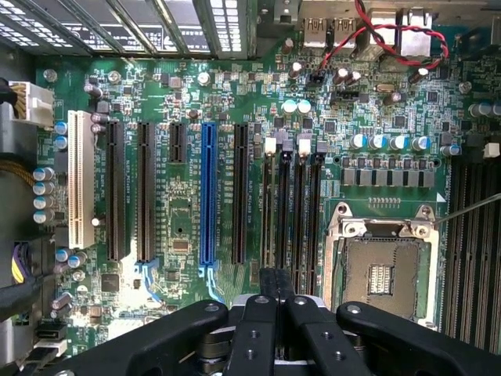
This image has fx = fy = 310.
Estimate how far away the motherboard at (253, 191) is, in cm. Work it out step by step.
Real span: about 26.8 cm
Edge pixels: (51, 205), (450, 178)
Apparent span = sqrt((450 - 51)^2 + (205 - 178)^2) = 400 px
Distance from the camera = focal length * real span / apparent span = 310 * 26.8 / 400 = 20.8 cm
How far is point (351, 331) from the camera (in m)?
0.100
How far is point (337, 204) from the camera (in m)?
0.205
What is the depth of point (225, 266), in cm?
20.9
